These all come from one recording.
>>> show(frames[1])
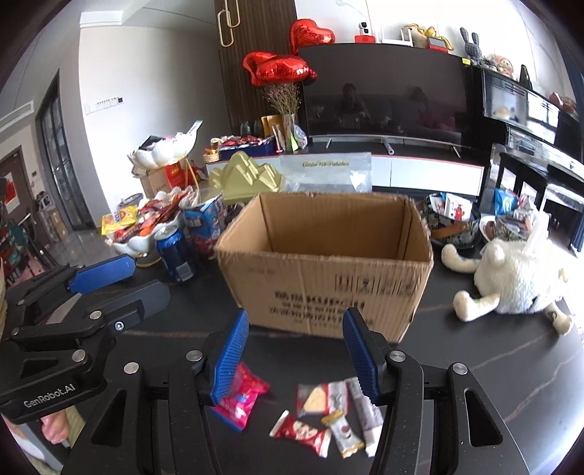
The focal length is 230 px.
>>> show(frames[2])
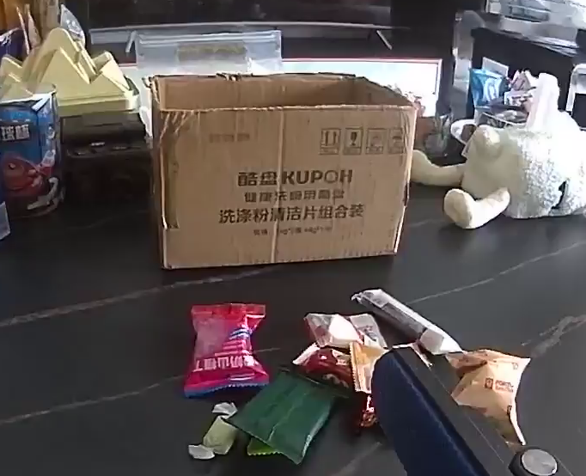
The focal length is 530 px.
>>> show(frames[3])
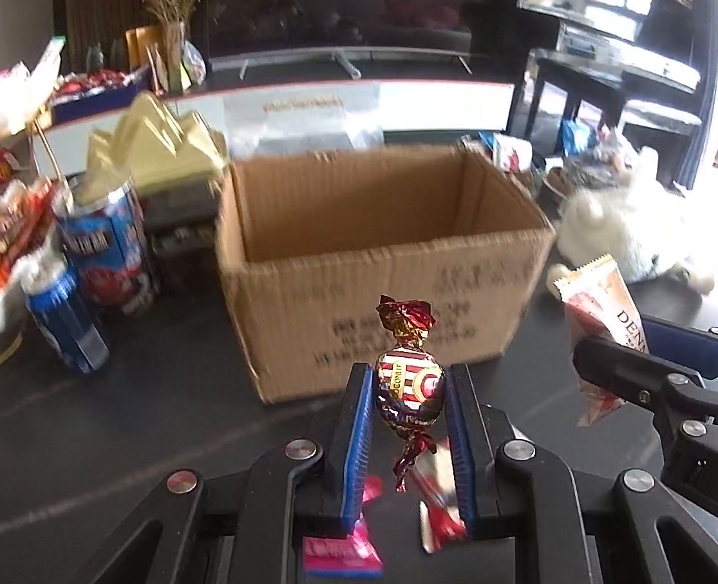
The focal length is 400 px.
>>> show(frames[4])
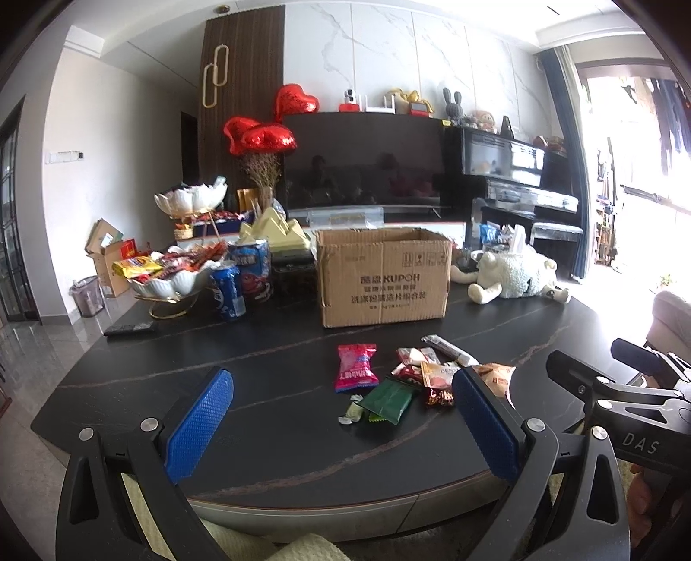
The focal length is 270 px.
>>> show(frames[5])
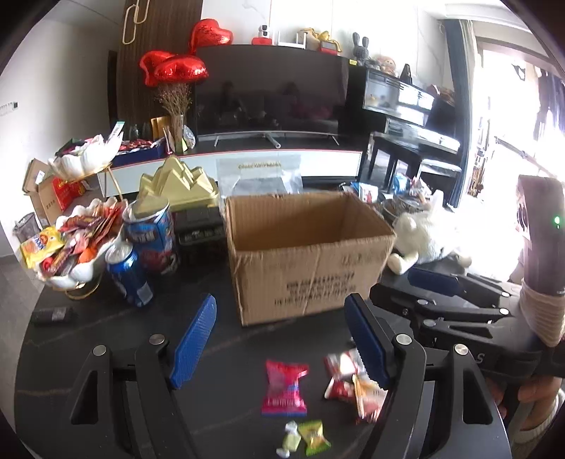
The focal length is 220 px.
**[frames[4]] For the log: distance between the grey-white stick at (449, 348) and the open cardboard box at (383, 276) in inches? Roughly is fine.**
Close to 6 inches.

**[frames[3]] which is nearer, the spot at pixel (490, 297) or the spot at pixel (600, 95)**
The spot at pixel (490, 297) is closer to the camera.

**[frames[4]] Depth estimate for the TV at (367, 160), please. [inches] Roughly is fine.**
It's 67 inches away.

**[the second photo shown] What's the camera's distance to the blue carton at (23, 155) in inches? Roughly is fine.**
Close to 20 inches.

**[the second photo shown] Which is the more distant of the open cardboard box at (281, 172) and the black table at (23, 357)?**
The open cardboard box, by depth.

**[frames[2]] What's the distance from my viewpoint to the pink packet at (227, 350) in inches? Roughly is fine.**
About 14 inches from the camera.

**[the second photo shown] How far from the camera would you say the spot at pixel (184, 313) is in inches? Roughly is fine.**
Depth: 17 inches.

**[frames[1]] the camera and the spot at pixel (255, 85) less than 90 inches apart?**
yes

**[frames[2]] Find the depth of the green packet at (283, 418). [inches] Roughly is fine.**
Maybe 12 inches.

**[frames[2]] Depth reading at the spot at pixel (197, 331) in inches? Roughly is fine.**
Approximately 15 inches.

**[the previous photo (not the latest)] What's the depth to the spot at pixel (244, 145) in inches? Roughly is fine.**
It's 53 inches away.

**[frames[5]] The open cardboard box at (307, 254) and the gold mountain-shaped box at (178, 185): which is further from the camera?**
That would be the gold mountain-shaped box.

